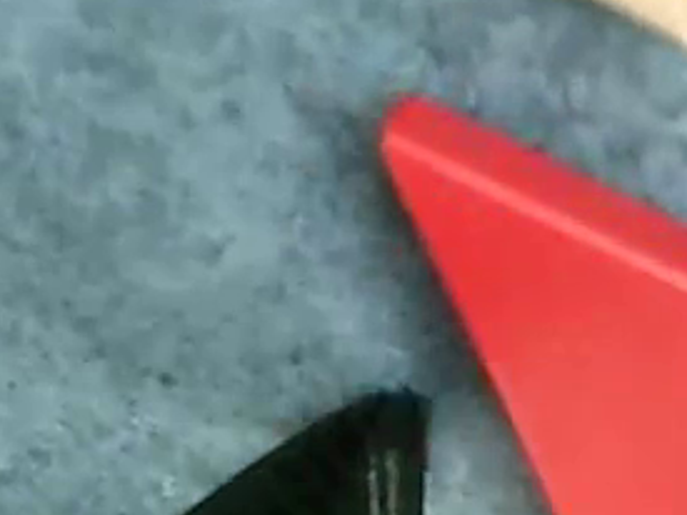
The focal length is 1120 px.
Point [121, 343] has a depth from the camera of 12.1 centimeters.
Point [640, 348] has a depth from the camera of 9.3 centimeters.
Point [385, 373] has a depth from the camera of 11.3 centimeters.
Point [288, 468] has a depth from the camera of 10.6 centimeters.
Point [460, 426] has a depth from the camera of 11.5 centimeters.
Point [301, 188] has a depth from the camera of 10.4 centimeters.
